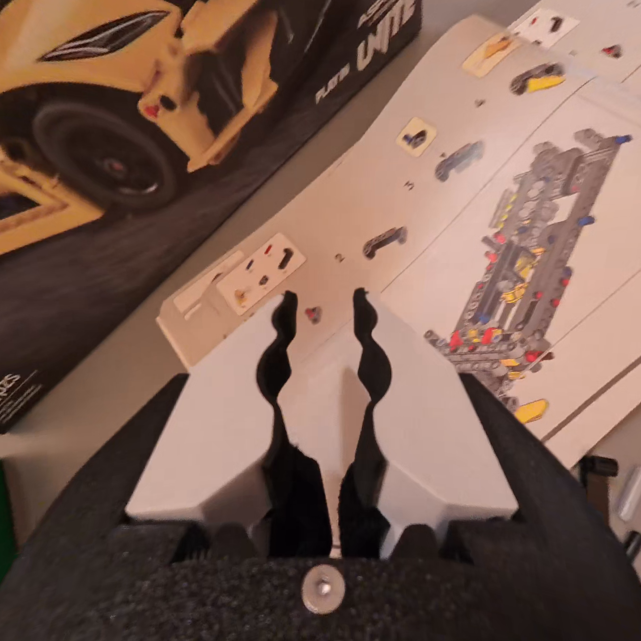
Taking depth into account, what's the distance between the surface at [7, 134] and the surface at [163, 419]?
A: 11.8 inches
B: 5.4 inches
B: 5.4 inches
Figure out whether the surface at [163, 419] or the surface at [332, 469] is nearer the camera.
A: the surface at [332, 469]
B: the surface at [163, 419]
B: the surface at [163, 419]
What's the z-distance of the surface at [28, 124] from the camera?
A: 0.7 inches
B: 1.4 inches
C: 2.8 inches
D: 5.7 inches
D: 5.7 inches
